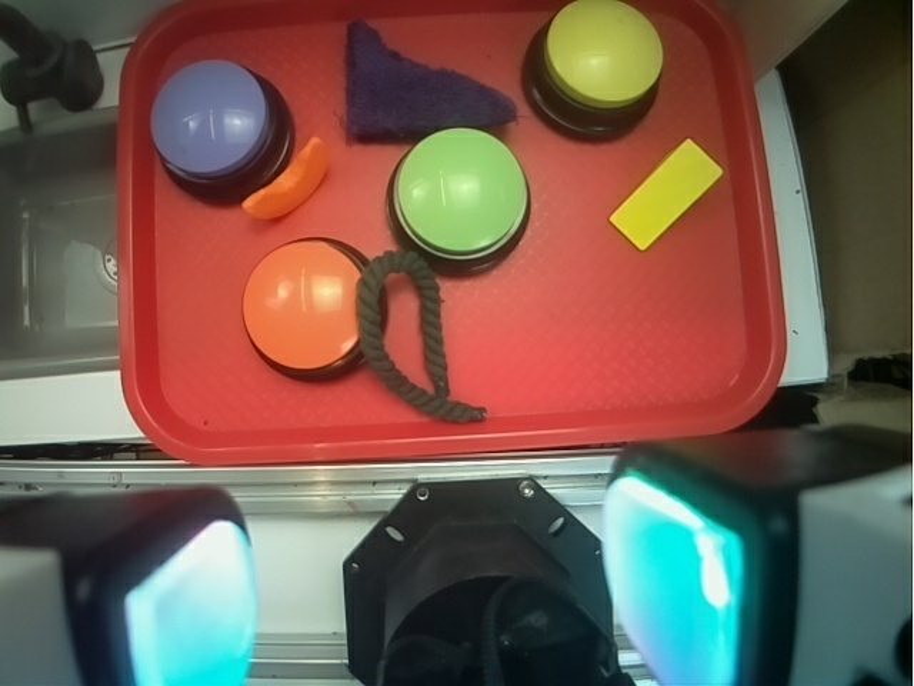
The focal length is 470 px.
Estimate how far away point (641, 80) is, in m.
0.263
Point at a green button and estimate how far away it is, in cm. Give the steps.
Position in the image: (460, 193)
Edges: (408, 154), (517, 241)
Size in the image = sqrt((517 - 408)^2 + (241 - 154)^2) = 139 px
Actual size: about 7.8 cm
Depth = focal length * actual size / size in the image = 470 * 7.8 / 139 = 26.4 cm
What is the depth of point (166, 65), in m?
0.297
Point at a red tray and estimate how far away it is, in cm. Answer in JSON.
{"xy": [630, 370], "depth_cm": 29.0}
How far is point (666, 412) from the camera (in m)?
0.285
